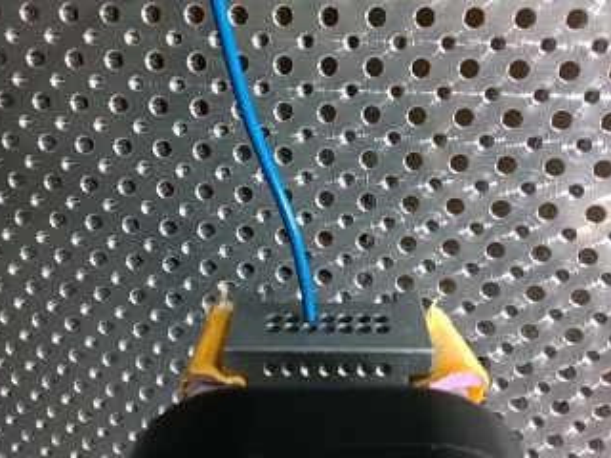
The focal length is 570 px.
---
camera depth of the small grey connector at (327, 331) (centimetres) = 10.9
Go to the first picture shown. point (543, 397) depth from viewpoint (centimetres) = 28.4
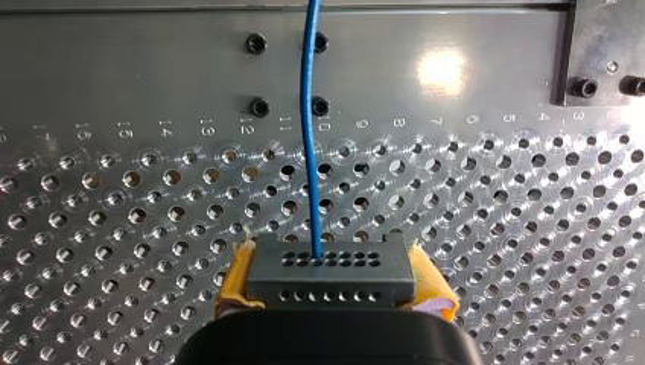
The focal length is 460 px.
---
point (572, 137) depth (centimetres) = 25.7
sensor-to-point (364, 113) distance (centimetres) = 24.0
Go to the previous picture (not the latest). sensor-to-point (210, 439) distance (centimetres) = 7.5
